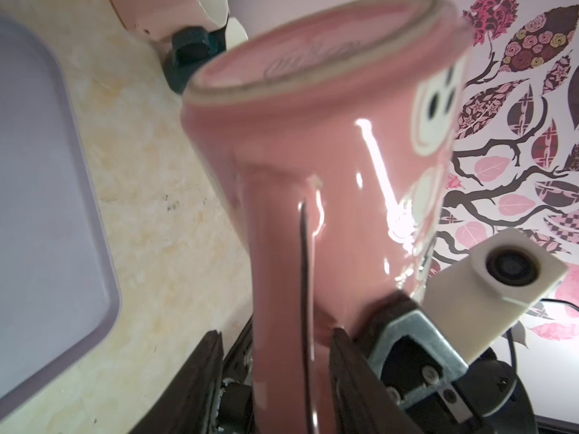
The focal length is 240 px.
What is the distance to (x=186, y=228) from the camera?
0.38m

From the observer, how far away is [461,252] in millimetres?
587

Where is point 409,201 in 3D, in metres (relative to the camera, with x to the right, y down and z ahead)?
(0.040, -0.005, 0.086)

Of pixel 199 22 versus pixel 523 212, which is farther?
pixel 523 212

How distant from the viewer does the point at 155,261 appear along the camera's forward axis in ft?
1.04

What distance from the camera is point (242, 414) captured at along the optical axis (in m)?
0.11

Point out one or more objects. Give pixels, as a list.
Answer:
- handle [283,293]

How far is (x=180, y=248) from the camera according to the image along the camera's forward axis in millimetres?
364

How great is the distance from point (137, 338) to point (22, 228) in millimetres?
172

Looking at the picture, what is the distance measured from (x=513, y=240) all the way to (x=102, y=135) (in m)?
0.36

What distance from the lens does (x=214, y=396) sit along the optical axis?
0.07 meters

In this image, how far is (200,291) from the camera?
41.0cm

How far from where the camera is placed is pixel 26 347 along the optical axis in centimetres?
18.5

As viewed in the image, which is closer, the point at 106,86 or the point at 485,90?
the point at 106,86

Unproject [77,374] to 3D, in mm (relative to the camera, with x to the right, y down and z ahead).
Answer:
(-205, 142, 224)

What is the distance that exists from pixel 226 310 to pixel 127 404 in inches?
8.84

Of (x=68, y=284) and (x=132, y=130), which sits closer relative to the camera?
(x=68, y=284)

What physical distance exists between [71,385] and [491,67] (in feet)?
2.56
